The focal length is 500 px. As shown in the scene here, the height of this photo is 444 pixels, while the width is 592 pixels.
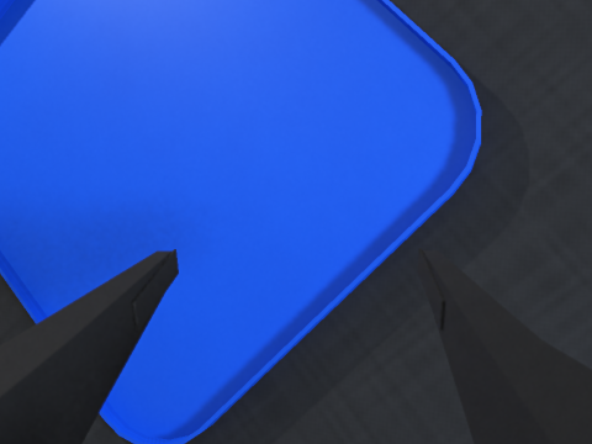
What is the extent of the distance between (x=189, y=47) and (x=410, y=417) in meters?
0.21

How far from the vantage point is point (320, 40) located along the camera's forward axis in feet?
0.80

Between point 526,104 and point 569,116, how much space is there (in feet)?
0.06

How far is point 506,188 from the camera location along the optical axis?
216 millimetres

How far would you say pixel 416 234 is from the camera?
0.23 m

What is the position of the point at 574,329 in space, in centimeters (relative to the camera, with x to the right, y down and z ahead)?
(11.7, 4.6, 20.5)

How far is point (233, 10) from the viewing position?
0.855ft

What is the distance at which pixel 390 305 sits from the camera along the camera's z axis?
0.23 m

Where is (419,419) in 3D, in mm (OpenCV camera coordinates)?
(56, 90, 226)

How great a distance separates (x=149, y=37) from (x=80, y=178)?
87 mm

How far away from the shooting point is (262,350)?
0.25 meters

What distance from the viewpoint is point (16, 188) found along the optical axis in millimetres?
306

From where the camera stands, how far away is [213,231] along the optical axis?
261 mm

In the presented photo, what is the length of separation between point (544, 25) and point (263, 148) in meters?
0.14
